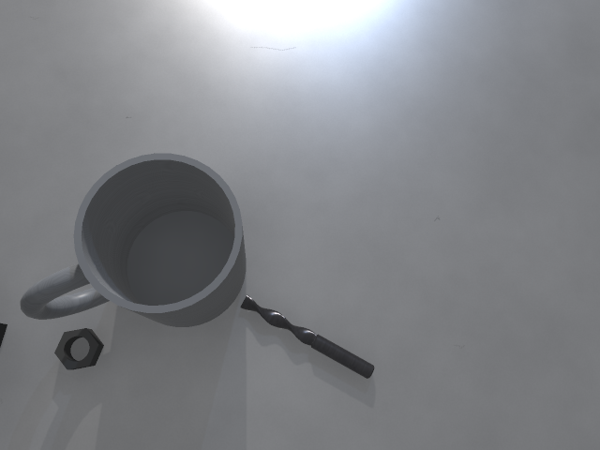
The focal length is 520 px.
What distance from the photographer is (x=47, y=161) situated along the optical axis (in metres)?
0.302

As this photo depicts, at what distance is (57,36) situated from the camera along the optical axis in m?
0.324

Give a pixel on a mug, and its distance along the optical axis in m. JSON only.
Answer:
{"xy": [152, 246], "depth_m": 0.290}

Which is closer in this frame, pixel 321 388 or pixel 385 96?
pixel 321 388

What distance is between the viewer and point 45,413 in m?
0.267

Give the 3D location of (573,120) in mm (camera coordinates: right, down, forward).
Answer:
(178, -68, 338)

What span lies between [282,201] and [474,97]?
145mm

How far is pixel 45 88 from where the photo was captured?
1.030 ft

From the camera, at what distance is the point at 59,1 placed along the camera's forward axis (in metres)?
0.330

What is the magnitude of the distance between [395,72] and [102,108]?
185 mm

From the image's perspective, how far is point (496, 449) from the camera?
281mm

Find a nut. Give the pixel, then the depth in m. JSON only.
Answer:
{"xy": [67, 343], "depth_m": 0.271}

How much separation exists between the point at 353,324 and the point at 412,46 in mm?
187

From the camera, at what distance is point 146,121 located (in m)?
0.314

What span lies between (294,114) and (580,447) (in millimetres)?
250

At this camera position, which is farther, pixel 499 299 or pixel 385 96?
pixel 385 96

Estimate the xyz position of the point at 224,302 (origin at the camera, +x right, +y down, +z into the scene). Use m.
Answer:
(-0.038, 0.039, 0.259)

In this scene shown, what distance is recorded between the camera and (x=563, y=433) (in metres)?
0.286

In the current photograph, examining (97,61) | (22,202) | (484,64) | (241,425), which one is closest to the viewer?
(241,425)
